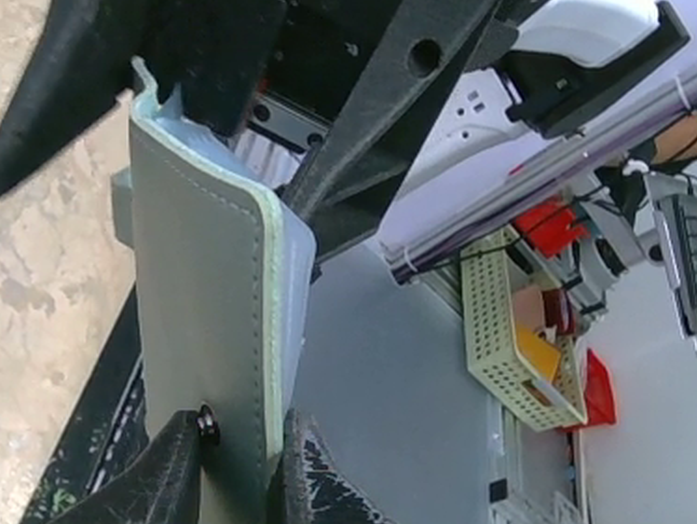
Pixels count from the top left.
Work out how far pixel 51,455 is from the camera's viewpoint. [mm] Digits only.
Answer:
509
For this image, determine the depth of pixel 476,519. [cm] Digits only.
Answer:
89
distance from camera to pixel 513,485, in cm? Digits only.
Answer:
96
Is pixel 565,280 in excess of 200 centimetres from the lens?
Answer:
no
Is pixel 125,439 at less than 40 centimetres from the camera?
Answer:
no
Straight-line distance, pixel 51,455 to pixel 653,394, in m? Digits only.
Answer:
2.99
